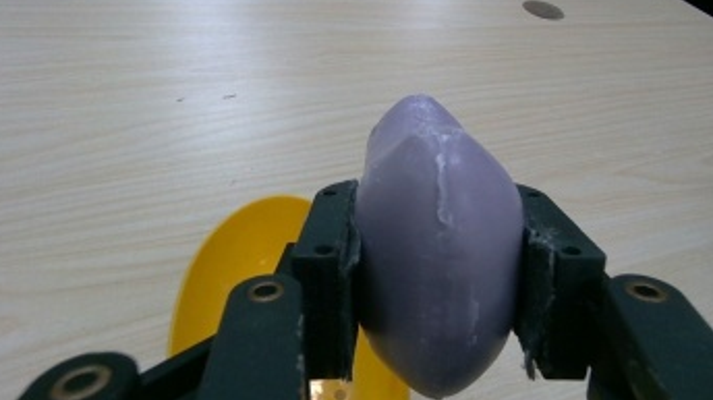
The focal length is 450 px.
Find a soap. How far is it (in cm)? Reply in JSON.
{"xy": [438, 208], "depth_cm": 7.4}
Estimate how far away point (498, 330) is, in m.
0.080
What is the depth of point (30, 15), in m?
0.364
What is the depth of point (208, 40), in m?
0.377
